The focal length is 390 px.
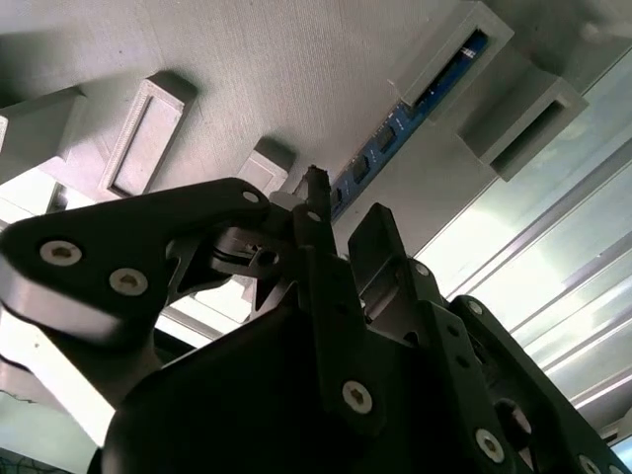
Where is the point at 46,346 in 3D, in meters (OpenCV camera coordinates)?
(-0.045, 0.019, 0.066)

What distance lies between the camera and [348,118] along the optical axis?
15.6 centimetres

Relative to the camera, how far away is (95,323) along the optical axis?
0.07m

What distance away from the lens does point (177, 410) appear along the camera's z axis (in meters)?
0.06

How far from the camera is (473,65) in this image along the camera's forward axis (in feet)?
0.40

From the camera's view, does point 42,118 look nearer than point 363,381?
No

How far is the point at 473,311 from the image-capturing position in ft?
0.39

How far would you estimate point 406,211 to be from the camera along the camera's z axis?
7.00 inches

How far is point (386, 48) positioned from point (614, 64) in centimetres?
8.5

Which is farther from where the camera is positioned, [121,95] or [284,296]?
[121,95]

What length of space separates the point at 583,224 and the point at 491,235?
0.04 m

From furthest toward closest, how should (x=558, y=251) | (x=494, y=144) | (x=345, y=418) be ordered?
(x=558, y=251) > (x=494, y=144) > (x=345, y=418)

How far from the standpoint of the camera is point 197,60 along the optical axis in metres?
0.15

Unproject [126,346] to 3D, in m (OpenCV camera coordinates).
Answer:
(-0.033, 0.020, 0.069)

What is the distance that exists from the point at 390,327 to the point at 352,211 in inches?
2.99

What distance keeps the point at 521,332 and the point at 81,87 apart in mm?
248

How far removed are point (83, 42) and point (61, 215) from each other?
0.10 m

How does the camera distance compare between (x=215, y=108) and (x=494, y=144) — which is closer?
(x=494, y=144)

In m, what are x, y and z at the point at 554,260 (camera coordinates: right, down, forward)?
(0.118, 0.013, 0.192)

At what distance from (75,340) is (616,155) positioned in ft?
0.66

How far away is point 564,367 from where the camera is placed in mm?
230

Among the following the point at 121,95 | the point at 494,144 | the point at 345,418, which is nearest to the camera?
the point at 345,418

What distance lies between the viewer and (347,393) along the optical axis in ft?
0.22
